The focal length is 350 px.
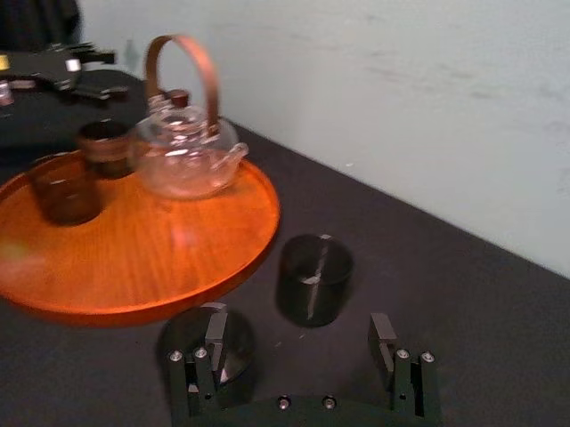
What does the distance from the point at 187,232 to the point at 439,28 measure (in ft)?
1.241

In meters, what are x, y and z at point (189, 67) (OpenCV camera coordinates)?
(-0.202, -0.314, 0.720)

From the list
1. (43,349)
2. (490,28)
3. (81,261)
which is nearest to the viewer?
(43,349)

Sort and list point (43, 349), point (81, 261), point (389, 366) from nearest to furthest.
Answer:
point (389, 366)
point (43, 349)
point (81, 261)

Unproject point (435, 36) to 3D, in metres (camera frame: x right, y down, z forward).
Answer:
(0.176, -0.218, 0.414)

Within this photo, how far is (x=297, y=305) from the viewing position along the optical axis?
304 millimetres

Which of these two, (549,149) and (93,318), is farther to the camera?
(549,149)

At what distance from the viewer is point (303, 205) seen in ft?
1.558

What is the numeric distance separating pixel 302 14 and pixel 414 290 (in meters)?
0.421

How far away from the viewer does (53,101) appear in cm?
67.8

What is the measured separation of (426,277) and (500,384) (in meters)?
0.123

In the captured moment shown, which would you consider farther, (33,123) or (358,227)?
(33,123)

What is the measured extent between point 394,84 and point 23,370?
1.624ft

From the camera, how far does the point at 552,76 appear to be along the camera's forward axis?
0.360 meters

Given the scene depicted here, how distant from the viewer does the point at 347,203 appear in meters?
0.492

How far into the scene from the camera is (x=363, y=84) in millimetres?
495

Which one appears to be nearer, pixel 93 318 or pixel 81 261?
pixel 93 318

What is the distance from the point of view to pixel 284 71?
57.4 centimetres

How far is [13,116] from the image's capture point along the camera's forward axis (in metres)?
0.610

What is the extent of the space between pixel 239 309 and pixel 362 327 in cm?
11.6

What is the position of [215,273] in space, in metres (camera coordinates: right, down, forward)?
(-0.073, 0.055, 0.354)

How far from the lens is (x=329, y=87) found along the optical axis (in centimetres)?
53.1

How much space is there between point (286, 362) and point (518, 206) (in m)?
0.345
